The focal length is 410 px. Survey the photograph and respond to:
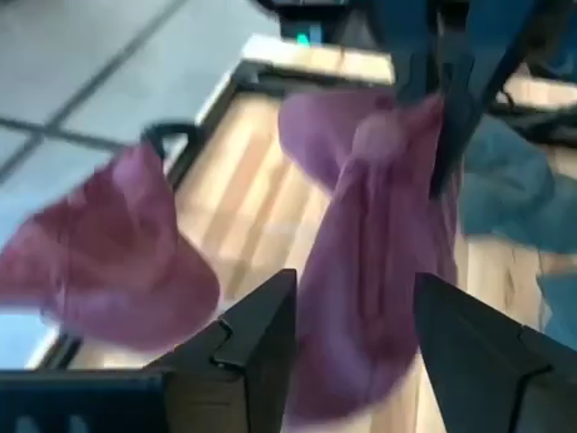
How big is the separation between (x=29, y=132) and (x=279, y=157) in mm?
1979

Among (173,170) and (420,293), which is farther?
(173,170)

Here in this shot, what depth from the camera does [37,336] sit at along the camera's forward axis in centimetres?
142.9

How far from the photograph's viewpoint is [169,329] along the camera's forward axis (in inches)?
16.91

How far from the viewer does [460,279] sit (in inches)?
19.30

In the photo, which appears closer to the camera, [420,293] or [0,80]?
[420,293]

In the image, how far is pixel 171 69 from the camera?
2.441m

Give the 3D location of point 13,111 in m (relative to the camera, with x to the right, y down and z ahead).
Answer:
(-1.431, -0.550, 2.261)

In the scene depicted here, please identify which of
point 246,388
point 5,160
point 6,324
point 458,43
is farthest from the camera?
point 5,160

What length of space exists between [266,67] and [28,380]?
33.80 inches

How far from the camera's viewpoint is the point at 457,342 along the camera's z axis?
77 mm

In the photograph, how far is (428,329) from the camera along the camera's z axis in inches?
3.63

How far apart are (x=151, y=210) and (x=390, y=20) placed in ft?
1.064

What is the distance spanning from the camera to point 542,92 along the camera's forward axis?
723 mm

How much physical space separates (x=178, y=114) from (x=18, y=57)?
122.4cm

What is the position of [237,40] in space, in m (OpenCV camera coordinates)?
(-0.313, -1.105, 2.605)

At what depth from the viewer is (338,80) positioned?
31.52 inches
